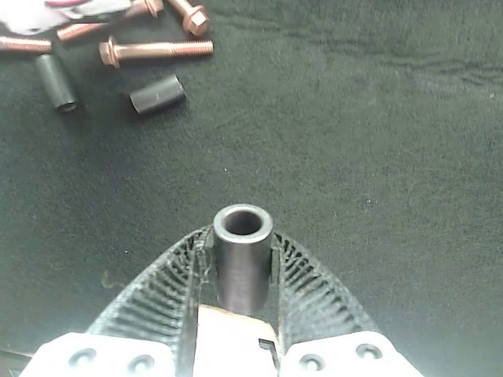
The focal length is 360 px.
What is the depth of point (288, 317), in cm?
9.0
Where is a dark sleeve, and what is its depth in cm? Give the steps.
Position in the image: (243, 252)
Endpoints: (214, 259), (271, 259)
Span in the image = 271 - 214 = 57 px
Physical span: about 2.0 cm
Distance = focal length * physical span / span in the image = 360 * 2.0 / 57 = 12.6 cm
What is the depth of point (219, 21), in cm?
26.0
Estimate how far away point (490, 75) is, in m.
0.273
